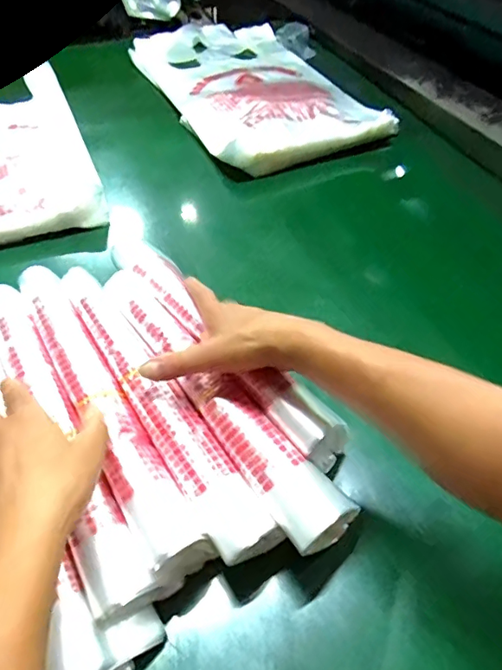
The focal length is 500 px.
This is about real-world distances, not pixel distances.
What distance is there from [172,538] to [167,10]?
1209 mm

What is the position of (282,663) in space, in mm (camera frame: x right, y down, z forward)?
(22, 229, 347)

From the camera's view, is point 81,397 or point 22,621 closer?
point 22,621

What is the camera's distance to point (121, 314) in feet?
1.510

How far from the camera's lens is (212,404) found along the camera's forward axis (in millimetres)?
400

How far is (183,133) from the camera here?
795 millimetres

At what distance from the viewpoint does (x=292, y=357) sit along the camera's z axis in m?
0.352

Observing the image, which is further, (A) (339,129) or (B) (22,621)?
(A) (339,129)

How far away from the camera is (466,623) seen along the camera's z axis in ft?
1.216

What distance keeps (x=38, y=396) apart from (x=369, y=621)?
1.008 feet

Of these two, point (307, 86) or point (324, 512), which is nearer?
point (324, 512)

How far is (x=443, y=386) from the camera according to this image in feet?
0.992

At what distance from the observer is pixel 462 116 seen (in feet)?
2.531

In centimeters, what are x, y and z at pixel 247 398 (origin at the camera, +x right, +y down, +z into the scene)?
(-0.3, 5.2, 40.4)

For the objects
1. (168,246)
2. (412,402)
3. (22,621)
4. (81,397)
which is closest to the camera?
(22,621)

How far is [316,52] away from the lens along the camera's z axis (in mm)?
1019

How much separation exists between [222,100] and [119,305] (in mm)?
502

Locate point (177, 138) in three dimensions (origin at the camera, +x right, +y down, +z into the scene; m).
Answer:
(-0.117, -0.313, 0.794)

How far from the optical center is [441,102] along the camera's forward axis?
802 mm

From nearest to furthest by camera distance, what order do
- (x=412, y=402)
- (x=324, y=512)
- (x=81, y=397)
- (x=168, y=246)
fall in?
(x=412, y=402) < (x=324, y=512) < (x=81, y=397) < (x=168, y=246)

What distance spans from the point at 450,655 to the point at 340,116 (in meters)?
0.740

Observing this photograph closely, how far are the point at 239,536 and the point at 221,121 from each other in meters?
0.642

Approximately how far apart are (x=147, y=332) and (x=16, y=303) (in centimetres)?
12.8
